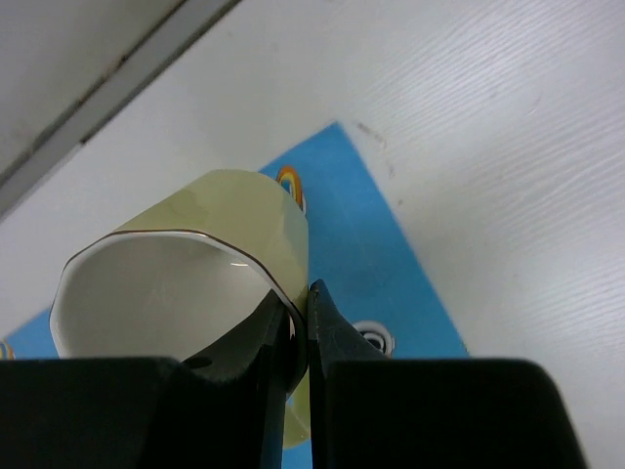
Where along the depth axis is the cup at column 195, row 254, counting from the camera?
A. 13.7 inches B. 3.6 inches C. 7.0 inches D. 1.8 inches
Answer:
C
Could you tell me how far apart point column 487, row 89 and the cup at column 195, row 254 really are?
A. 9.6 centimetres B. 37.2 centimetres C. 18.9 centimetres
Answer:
C
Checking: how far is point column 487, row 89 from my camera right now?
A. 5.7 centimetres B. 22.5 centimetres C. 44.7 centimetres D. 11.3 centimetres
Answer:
B
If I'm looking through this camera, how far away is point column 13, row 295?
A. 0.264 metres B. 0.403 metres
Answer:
B
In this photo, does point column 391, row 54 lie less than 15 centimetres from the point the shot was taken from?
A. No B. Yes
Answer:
A
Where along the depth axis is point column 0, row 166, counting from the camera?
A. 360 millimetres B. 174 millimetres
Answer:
A
